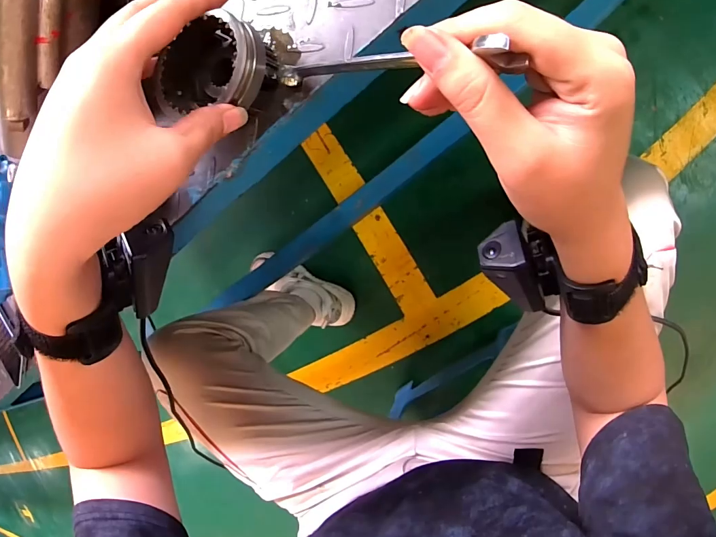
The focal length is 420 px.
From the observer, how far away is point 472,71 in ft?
0.41

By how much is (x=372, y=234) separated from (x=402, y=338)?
9.92 inches

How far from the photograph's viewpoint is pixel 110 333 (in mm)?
192

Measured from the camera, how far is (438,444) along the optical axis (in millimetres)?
486

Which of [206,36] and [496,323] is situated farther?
[496,323]

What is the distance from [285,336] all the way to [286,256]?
0.15m

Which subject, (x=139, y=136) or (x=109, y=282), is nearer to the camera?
(x=139, y=136)

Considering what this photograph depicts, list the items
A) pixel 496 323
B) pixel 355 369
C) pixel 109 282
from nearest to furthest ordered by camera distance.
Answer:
pixel 109 282, pixel 496 323, pixel 355 369

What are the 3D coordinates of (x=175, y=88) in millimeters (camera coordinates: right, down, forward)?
(-107, -107, 214)

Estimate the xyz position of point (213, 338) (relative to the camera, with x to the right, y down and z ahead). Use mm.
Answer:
(-209, 107, 587)

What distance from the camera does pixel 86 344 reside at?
177mm

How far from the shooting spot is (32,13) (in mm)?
152

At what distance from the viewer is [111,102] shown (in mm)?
128

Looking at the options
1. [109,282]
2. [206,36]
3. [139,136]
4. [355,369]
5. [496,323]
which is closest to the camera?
[139,136]

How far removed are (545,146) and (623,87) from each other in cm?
3.7

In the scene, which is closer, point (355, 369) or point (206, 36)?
point (206, 36)

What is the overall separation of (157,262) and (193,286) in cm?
99.5

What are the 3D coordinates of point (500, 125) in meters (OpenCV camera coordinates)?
(0.051, -0.046, 0.132)

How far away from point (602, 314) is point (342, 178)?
2.647 ft

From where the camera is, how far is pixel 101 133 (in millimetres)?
127

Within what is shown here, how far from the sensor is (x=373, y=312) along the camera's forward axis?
3.234ft

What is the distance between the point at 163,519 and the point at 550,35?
1.153 feet

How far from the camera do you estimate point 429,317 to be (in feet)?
3.08
